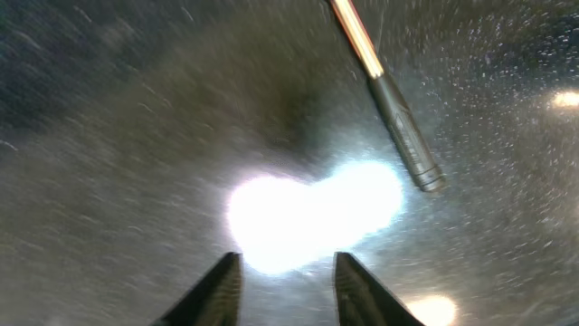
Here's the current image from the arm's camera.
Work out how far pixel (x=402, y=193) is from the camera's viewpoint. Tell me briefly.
Looks like 0.198 m.

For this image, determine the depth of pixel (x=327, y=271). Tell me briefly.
About 0.212 m.

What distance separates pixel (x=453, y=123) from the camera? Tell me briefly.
Roughly 0.187 m from the viewpoint.

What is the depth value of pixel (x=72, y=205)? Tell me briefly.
Depth: 0.218 m.

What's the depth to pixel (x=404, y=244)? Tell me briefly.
That's 0.205 m.

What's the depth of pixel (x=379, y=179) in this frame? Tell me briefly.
About 0.197 m.

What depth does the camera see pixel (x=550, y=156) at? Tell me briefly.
I'd estimate 0.187 m.

